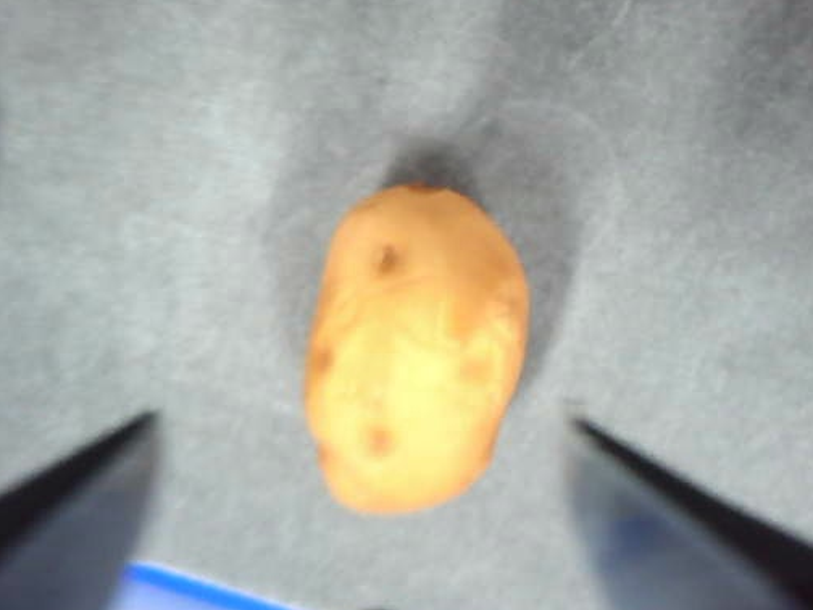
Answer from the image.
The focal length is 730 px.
The forward offset of the potato from the gripper's fingertips along the gripper's axis is 0.05 metres.
